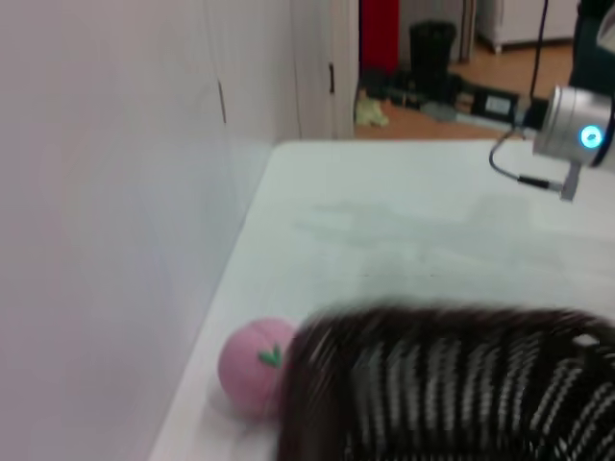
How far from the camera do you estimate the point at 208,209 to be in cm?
51.0

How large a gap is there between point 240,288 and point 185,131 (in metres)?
0.16

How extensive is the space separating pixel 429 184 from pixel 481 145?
12.7 centimetres

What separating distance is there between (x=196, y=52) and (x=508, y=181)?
38.9 cm

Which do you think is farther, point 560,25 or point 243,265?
point 560,25

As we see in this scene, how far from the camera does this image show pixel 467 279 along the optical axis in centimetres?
53.9

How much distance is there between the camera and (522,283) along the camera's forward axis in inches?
20.75

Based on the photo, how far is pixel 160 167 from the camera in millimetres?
414

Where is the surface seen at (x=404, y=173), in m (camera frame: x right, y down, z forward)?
(0.127, -0.074, 0.721)

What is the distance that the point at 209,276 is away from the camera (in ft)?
1.68

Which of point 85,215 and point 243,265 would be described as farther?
point 243,265

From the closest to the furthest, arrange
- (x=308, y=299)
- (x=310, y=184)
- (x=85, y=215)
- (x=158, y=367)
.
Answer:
(x=85, y=215) < (x=158, y=367) < (x=308, y=299) < (x=310, y=184)

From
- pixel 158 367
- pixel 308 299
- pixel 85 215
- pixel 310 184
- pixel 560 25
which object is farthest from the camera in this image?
pixel 560 25

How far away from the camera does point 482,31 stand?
2635 mm

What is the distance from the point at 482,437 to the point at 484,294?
0.15 m

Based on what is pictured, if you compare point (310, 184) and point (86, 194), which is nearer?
point (86, 194)

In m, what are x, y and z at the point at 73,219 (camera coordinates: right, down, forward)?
(-0.118, -0.007, 0.307)

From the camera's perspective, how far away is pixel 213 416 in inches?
16.81

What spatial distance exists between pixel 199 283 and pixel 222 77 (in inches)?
8.10

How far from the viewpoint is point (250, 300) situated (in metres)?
0.54

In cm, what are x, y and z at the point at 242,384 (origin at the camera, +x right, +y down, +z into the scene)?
(-4.0, 10.3, 39.8)

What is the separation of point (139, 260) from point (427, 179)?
42.2cm

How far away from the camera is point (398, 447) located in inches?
15.48
